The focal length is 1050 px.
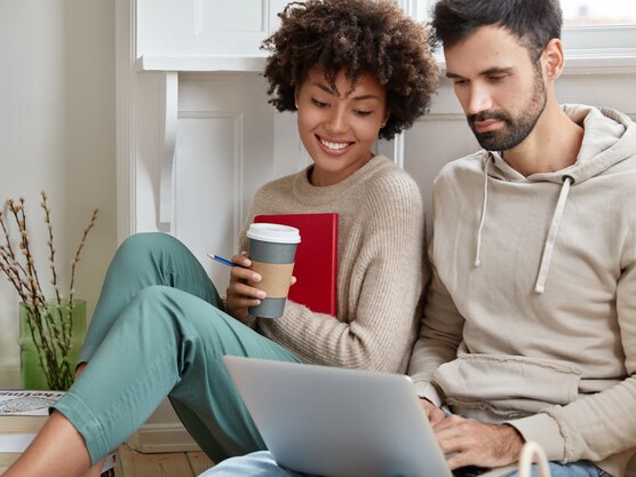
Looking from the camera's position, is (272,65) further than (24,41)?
No

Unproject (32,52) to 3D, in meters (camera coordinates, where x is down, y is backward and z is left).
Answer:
(-0.50, -2.79, 0.76)

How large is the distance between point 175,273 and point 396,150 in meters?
0.58

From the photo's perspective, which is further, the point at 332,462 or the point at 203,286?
the point at 203,286

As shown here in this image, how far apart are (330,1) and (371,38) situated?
0.14m

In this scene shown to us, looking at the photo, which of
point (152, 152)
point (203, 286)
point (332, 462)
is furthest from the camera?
point (152, 152)

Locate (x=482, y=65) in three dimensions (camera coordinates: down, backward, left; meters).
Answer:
(-0.29, -1.74, -0.27)

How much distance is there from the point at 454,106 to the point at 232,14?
1.93 feet

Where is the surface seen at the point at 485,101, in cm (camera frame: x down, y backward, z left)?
(-23, -175, -28)

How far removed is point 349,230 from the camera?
2.02m

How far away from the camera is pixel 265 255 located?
1764 millimetres

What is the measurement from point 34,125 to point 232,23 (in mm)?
705

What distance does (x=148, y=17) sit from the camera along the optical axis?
7.90 feet

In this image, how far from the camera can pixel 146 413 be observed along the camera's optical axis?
1628mm

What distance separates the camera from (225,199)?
97.3 inches

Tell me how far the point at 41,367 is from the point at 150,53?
867 mm

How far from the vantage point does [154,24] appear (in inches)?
95.0

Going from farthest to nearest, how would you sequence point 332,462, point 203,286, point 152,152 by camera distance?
point 152,152, point 203,286, point 332,462

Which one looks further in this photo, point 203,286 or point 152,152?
point 152,152

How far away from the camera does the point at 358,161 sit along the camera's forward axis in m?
2.12

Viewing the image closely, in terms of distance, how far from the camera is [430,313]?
6.58 feet

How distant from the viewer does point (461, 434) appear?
1537 millimetres

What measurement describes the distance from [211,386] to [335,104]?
2.07 feet
